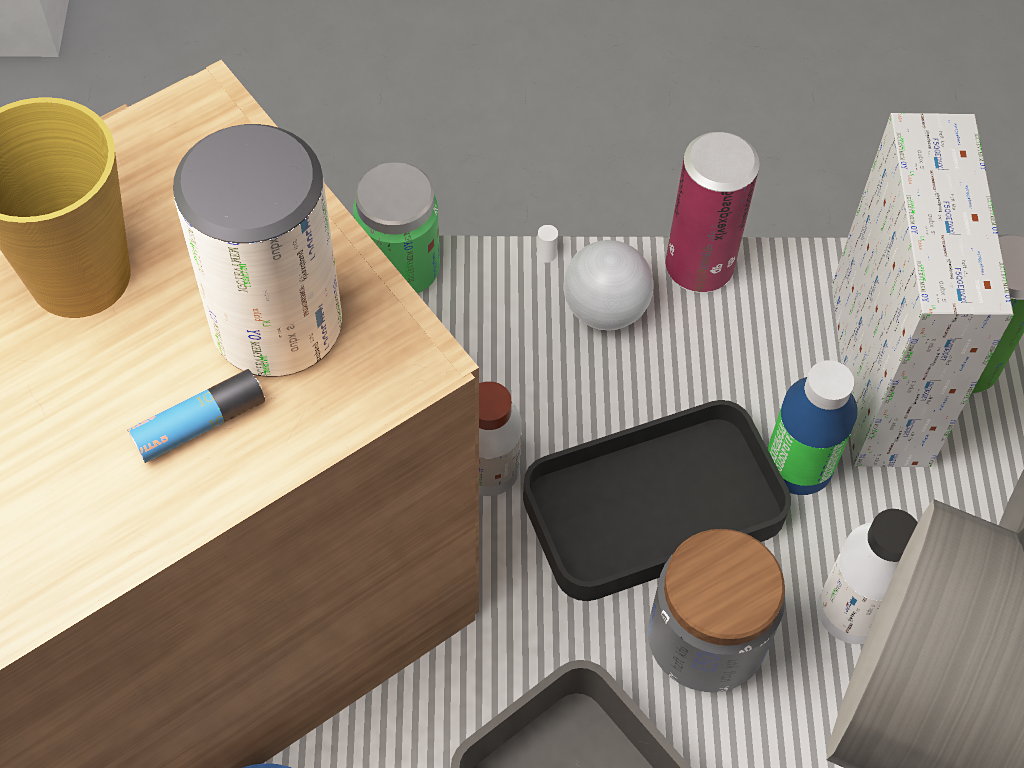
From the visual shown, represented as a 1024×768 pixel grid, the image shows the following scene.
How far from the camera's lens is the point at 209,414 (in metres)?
0.749

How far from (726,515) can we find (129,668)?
46.9 centimetres

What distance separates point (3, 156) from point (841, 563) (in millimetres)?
562

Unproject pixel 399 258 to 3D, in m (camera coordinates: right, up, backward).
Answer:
(-0.082, 0.091, -1.137)

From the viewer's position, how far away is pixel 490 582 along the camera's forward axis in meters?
1.070

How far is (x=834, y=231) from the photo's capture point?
203.8cm

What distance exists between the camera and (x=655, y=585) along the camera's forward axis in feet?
3.515

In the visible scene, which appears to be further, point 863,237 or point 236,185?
point 863,237

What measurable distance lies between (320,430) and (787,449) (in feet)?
1.363

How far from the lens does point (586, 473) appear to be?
111.1 centimetres

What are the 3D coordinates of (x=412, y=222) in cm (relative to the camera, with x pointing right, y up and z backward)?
(-7.1, 11.5, -110.9)

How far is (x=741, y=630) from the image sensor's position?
95.4 cm

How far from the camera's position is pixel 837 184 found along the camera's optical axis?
2.078 meters

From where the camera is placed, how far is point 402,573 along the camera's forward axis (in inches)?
35.91

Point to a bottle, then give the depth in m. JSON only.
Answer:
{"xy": [863, 575], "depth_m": 0.975}

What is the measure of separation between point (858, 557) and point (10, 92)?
5.089ft

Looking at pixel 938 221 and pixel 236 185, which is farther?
pixel 938 221

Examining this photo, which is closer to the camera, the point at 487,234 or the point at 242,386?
the point at 242,386

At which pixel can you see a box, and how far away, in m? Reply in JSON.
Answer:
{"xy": [919, 289], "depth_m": 0.956}
